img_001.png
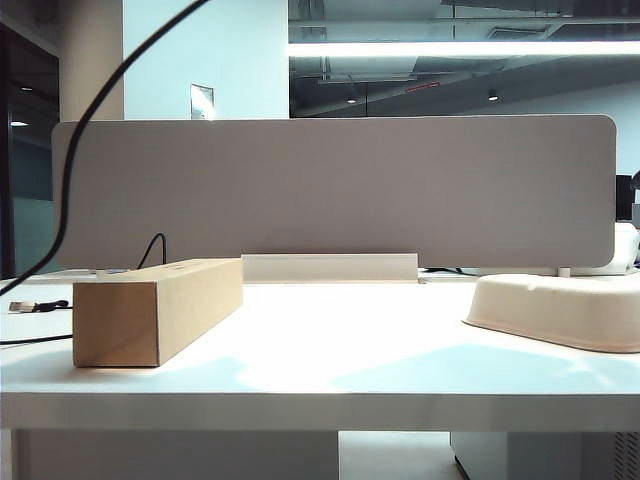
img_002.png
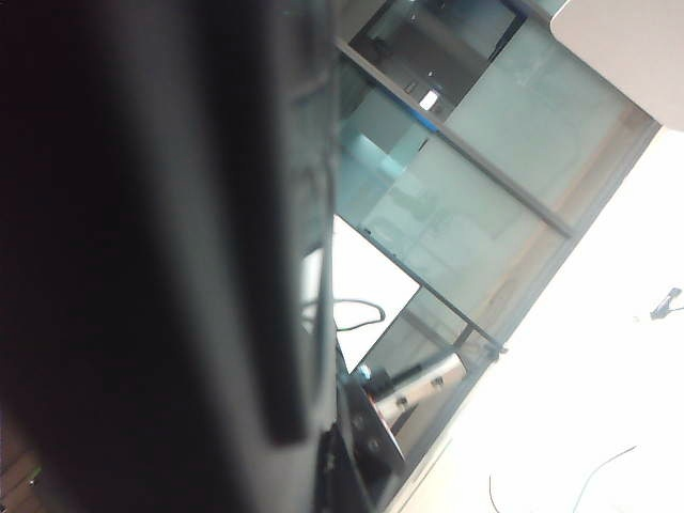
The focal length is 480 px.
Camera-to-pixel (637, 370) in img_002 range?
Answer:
~59.5 centimeters.
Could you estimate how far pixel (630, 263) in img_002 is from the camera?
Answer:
~78.1 centimeters.
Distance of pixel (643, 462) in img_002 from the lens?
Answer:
~49.0 centimeters.
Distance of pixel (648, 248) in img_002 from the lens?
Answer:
~76.3 centimeters.
